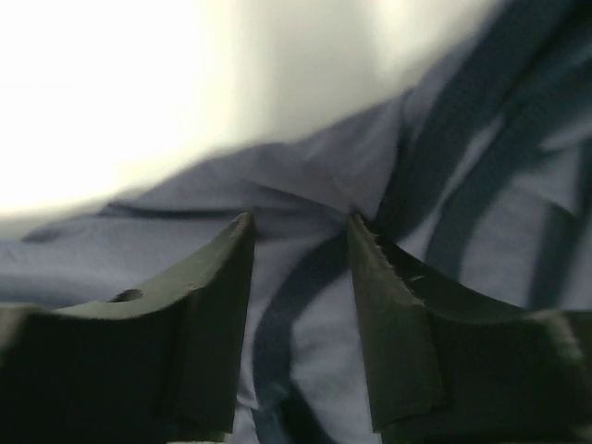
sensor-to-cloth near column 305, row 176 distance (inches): 6.0
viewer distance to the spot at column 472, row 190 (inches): 6.0
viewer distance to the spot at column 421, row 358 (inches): 2.5
